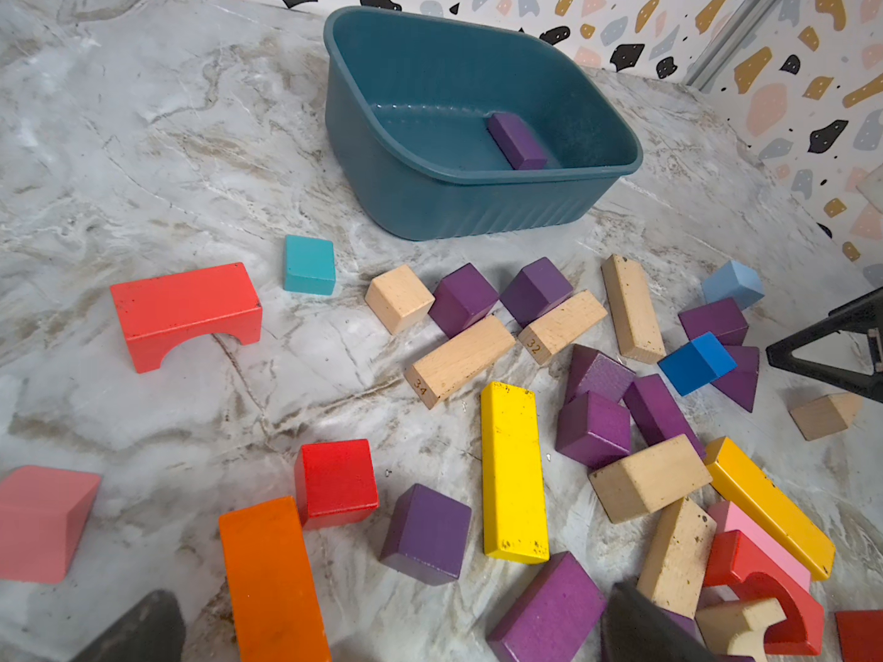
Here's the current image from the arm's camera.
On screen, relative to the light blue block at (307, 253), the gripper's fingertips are lower.
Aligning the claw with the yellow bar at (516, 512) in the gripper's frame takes 60 mm right and 70 mm down.
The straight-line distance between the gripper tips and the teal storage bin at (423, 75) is 380 mm.
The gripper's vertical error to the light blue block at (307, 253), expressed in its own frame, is 31 mm up.
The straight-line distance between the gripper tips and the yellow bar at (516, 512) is 132 mm.
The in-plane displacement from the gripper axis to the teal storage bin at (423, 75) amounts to 24 mm right and 129 mm up.
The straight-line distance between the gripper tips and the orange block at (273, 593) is 77 mm.
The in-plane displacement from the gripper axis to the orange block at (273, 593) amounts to 44 mm left and 50 mm down.
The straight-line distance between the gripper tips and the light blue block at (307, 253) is 190 mm.
